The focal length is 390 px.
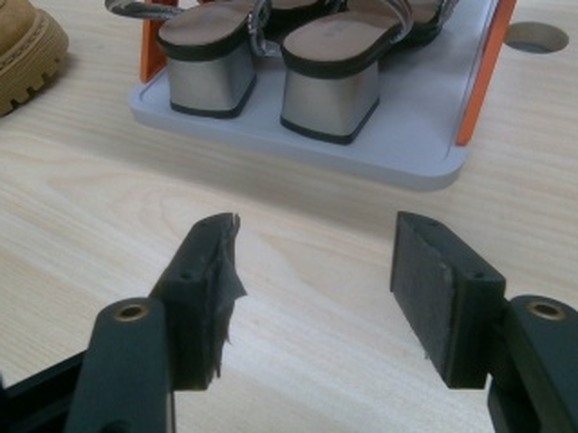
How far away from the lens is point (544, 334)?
0.062m

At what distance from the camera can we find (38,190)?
0.254 metres

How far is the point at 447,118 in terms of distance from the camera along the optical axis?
0.245 metres

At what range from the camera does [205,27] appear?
240 millimetres

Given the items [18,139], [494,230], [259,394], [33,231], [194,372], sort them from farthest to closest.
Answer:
[18,139] → [33,231] → [494,230] → [259,394] → [194,372]

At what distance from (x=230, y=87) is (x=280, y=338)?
16.2cm

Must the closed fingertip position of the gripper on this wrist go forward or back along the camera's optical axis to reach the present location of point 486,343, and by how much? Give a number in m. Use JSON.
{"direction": "back", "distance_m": 0.038}

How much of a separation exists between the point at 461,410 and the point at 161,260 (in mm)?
157

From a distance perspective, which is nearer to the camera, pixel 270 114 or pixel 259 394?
pixel 259 394

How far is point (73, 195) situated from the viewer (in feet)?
0.814

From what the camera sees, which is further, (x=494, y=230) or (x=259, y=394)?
(x=494, y=230)

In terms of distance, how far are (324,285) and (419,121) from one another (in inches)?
4.89

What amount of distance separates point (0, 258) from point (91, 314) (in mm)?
76

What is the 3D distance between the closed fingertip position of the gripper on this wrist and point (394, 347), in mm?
88

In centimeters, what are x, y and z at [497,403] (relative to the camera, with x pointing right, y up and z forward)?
(3.7, -3.3, 6.9)

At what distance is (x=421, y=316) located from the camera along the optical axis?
8.8 cm

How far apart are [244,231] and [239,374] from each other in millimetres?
77

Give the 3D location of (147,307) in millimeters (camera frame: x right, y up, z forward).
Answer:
(-25, -16, 69)

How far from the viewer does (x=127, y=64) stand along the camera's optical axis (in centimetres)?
34.3

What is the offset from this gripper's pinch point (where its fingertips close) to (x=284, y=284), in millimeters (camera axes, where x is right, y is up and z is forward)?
(-8, -27, 84)

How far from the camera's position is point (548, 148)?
0.776 ft

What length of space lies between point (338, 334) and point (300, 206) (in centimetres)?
7.8

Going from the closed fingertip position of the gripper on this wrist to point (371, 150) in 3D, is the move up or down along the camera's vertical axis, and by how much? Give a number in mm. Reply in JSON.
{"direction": "up", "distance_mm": 45}

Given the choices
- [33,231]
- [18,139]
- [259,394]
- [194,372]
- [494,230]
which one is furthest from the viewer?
[18,139]

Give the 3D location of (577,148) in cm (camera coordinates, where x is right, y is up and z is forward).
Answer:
(17.0, 4.0, 23.4)

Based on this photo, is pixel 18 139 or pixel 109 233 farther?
pixel 18 139

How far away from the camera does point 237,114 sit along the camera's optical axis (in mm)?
266
